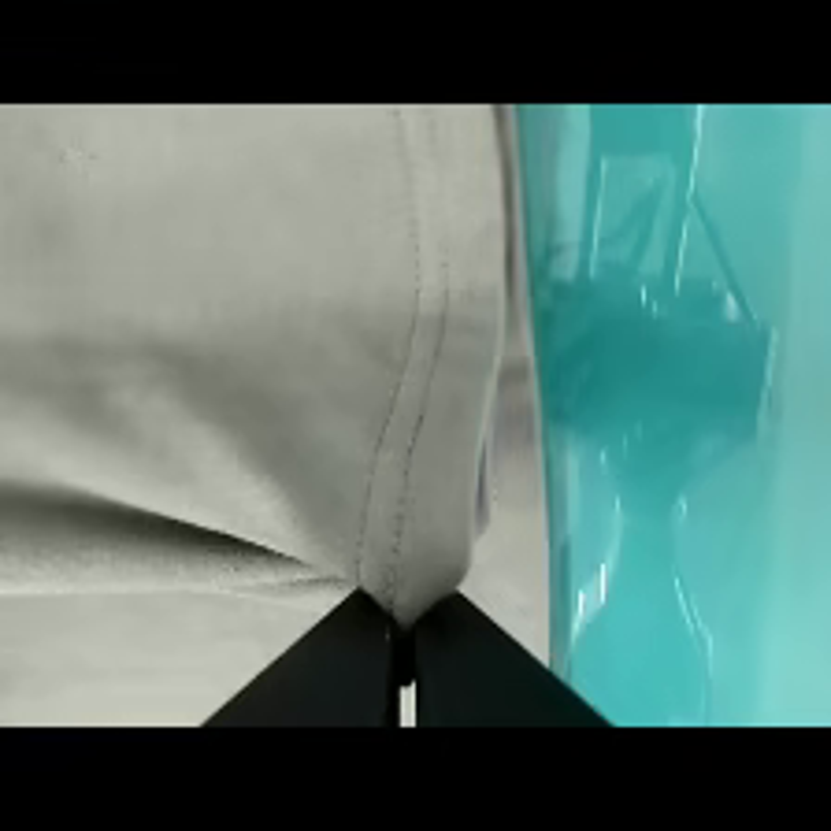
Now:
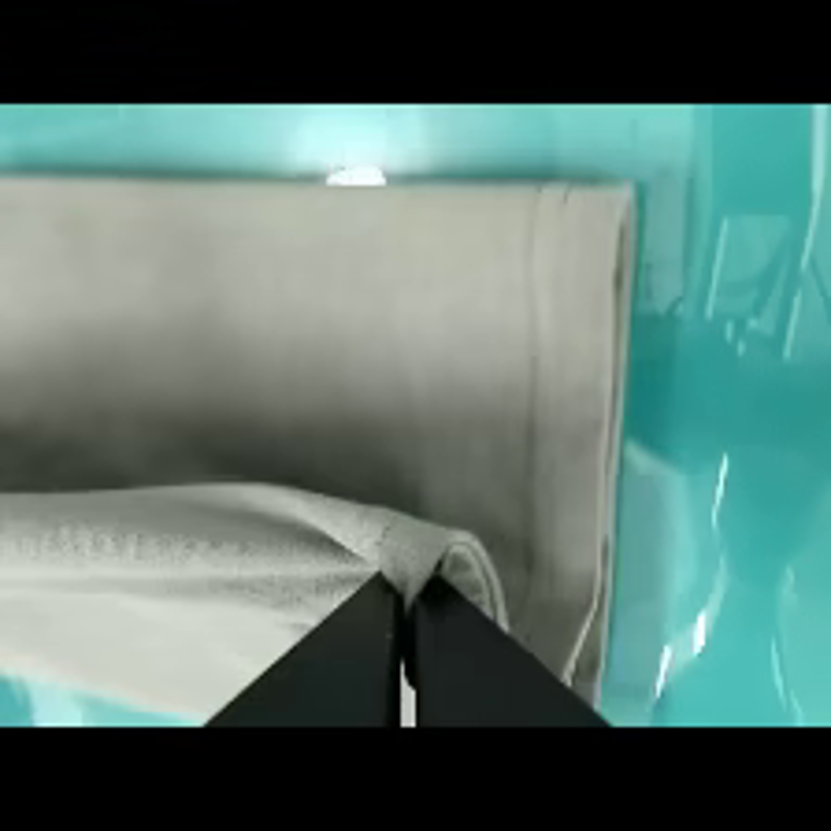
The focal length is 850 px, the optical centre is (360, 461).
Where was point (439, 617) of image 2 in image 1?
on the gripper
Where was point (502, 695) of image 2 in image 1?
on the gripper
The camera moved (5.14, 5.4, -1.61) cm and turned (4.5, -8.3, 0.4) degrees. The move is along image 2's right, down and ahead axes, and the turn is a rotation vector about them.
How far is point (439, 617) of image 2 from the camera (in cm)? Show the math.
Match in image 1: it moves with the camera, so can't triangulate
Depth ≈ 14.0 cm
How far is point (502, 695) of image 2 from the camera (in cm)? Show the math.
Match in image 1: it moves with the camera, so can't triangulate
Depth ≈ 11.3 cm
